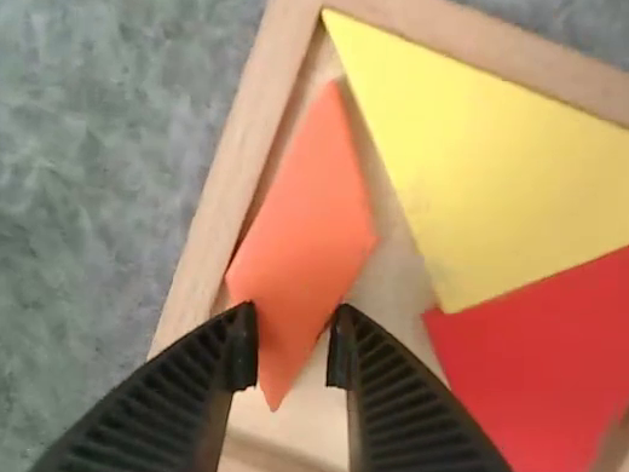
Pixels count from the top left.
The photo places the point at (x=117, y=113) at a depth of 122 mm.
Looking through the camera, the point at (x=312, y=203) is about 117 mm away.
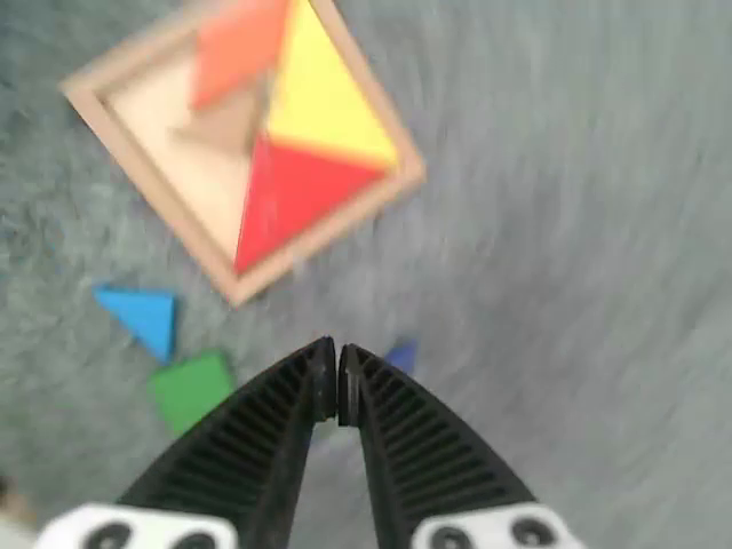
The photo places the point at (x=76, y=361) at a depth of 247 mm.
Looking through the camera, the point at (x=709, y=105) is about 313 mm away.
